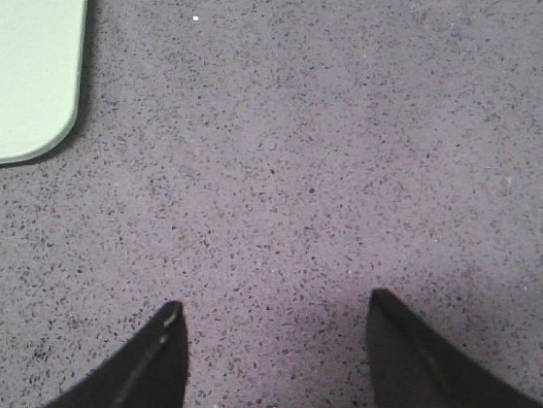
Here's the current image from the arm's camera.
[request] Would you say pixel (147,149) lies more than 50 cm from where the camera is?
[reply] no
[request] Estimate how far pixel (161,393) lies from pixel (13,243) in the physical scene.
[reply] 22.4 cm
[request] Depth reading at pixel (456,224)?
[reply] 26.6 cm
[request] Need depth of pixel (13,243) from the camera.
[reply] 27.5 cm
